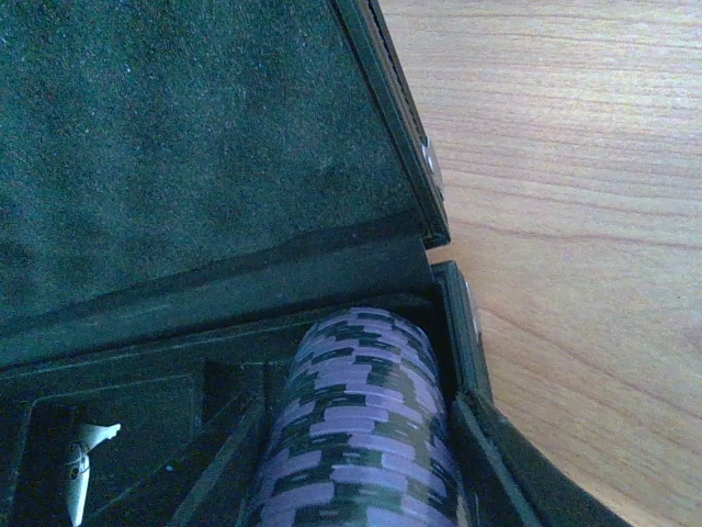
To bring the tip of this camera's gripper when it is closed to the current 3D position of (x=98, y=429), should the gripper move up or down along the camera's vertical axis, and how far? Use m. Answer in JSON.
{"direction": "down", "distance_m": 0.040}

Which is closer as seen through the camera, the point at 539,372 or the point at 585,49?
the point at 539,372

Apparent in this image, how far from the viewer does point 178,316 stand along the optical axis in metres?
0.148

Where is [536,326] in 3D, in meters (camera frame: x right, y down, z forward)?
(0.058, 0.020, 0.134)

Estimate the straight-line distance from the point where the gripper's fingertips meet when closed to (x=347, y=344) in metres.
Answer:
0.016

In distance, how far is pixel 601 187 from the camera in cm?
14.0

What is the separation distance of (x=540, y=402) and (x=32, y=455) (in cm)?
20.6

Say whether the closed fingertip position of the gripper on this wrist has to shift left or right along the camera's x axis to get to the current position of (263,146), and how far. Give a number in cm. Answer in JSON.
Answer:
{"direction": "left", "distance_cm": 2.4}

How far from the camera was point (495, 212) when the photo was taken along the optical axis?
6.04 inches

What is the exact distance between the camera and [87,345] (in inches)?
6.51

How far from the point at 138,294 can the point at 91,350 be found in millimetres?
34

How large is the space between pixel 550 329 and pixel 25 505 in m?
0.218

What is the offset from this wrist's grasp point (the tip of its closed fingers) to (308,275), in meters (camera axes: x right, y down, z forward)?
(-0.014, -0.030, 0.032)

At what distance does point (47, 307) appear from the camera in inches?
6.92

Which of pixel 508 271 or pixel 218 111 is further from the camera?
pixel 508 271

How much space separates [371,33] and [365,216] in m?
0.050

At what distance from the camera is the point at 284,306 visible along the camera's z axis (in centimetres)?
13.3

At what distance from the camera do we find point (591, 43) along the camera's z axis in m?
0.159

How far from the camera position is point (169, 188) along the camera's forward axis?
0.125 m

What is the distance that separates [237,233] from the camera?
0.442 ft

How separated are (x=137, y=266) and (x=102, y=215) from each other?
0.075 feet

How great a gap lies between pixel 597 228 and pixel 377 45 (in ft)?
0.311

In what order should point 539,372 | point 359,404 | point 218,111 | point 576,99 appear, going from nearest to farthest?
point 359,404
point 218,111
point 539,372
point 576,99

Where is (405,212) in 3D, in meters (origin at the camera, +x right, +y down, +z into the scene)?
(0.015, -0.014, 0.118)

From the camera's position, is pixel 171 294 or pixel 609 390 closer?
pixel 609 390

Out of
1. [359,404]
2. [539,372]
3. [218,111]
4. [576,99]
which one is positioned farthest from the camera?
[576,99]

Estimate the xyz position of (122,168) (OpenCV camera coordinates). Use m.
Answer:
(-0.066, -0.027, 0.122)
